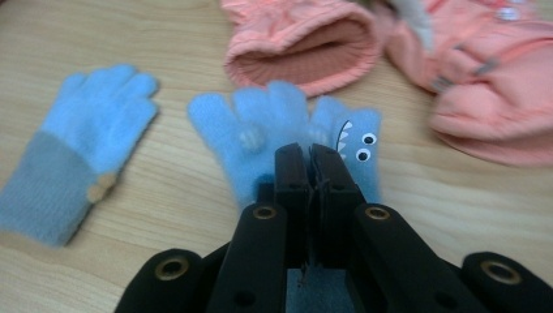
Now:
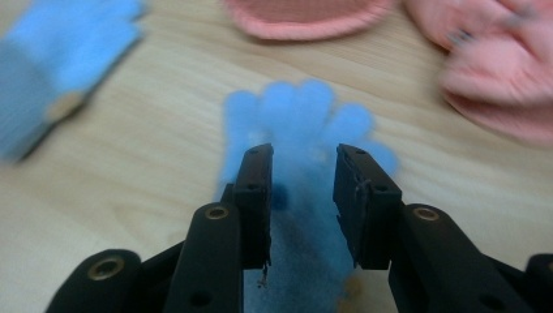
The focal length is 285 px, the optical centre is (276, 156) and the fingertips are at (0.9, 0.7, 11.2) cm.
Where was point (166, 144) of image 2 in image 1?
[198, 208]
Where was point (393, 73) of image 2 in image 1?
[388, 117]
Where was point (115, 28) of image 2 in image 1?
[135, 106]
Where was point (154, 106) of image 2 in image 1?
[181, 173]
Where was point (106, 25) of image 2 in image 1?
[127, 105]
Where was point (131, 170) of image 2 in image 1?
[170, 236]
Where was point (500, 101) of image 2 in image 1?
[482, 137]
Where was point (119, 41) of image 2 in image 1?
[140, 118]
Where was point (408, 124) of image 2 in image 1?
[409, 163]
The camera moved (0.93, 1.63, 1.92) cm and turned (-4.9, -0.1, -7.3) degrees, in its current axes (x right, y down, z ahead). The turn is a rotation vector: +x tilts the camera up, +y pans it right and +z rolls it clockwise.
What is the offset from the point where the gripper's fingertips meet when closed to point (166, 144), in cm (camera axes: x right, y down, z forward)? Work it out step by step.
Same point in image 1: (198, 208)
Lens distortion: small
With the camera's turn undone = (198, 208) rotated by (4.9, 0.1, 7.3) degrees = (195, 173)
Shift in x = 195 - 166 = 29 px
Pixels from centre = 195 - 276 = -81 px
Depth = (focal length · move right - pixels from centre · move ahead) / shift = (285 · 0.93 - (-81) · 1.92) / 29 = (265.05 - (-155.52)) / 29 = 420.57 / 29 = 14.5 cm
Right of the camera = (x - centre x) · depth / focal length = (166 - 276) · 14.5 / 285 = -5.6 cm
Down from the camera = (y - centre y) · depth / focal length = (144 - 156) · 14.5 / 285 = -0.6 cm
Offset = (right, down, depth) - fingertips = (-5.6, -0.6, 14.5) - (0.9, 0.7, 11.2) = (-6.5, -1.3, 3.3) cm
Would closing now pinch that exact spot? no
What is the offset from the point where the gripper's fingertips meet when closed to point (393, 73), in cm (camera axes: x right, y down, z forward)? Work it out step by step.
Same point in image 1: (388, 117)
Lens distortion: small
With the camera's turn undone = (388, 117) rotated by (4.9, 0.1, 7.3) degrees = (396, 107)
Shift in y = 107 - 73 = 34 px
Pixels from centre = 107 - 156 = -49 px
Depth = (focal length · move down - pixels from centre · move ahead) / shift = (285 · 1.63 - (-49) · 1.92) / 34 = (464.55 - (-94.08)) / 34 = 558.63 / 34 = 16.4 cm
Right of the camera = (x - centre x) · depth / focal length = (393 - 276) · 16.4 / 285 = 6.7 cm
Down from the camera = (y - centre y) · depth / focal length = (73 - 156) · 16.4 / 285 = -4.8 cm
Offset = (right, down, depth) - fingertips = (6.7, -4.8, 16.4) - (0.9, 0.7, 11.2) = (5.8, -5.5, 5.2) cm
Would closing now pinch that exact spot? no
